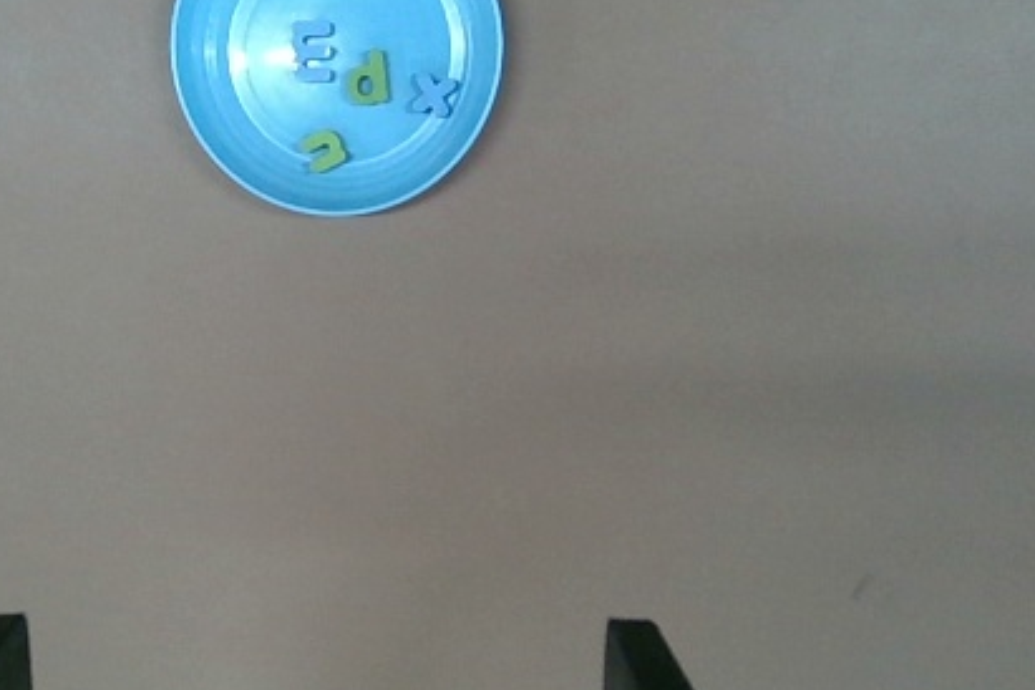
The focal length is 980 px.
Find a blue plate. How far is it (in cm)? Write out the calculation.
Position in the image: (338, 28)
Edge pixels: (172, 45), (502, 45)
Apparent size = 502 − 172 = 330 px
True size ≈ 19.8 cm
Depth = focal length × true size ÷ apparent size = 980 × 19.8 ÷ 330 = 58.8 cm
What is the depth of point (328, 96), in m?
0.602
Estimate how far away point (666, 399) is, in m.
0.630
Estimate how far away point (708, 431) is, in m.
0.631
